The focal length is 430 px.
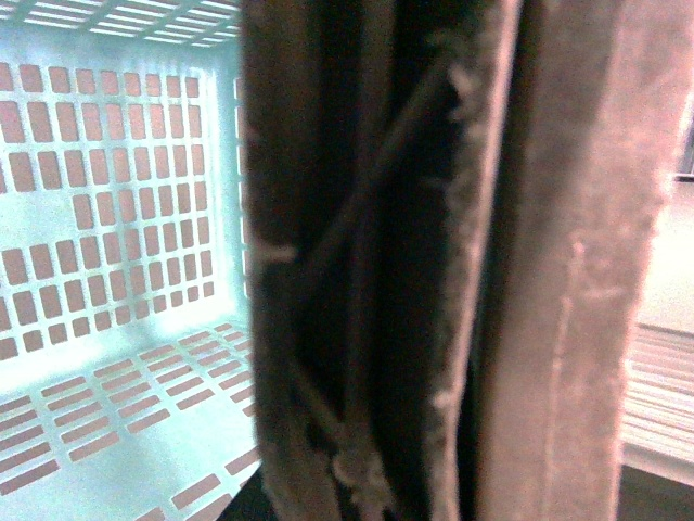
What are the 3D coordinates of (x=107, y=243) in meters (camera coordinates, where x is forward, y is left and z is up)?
(0.285, 0.158, 0.015)

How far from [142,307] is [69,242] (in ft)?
0.219

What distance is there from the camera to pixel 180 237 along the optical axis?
31.8 centimetres

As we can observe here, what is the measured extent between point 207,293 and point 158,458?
0.459 feet

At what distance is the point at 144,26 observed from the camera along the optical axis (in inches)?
9.44

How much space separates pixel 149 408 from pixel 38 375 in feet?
0.258

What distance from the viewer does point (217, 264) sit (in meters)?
0.345

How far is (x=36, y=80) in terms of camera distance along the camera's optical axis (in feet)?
0.779

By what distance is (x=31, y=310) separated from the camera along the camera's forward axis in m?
0.265

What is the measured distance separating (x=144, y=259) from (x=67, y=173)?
0.242 ft

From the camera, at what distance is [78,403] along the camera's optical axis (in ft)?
0.870

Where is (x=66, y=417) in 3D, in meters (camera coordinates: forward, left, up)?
(0.254, 0.165, -0.090)

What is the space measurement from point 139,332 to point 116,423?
77 millimetres

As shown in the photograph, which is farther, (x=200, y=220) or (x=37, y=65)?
(x=200, y=220)

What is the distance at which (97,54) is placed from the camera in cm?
25.1

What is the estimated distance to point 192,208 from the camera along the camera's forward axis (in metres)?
0.318

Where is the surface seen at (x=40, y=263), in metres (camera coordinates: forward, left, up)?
(0.261, 0.186, 0.002)

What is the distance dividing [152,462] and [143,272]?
13.2 cm

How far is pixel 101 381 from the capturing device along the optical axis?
283mm
